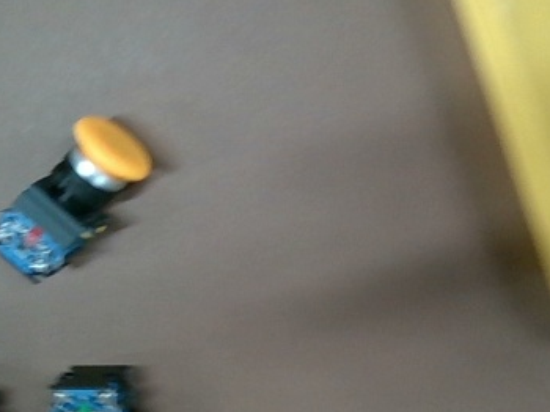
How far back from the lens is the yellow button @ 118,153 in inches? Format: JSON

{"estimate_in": 11.2}

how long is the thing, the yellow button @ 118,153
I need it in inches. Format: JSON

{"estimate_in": 1.6}

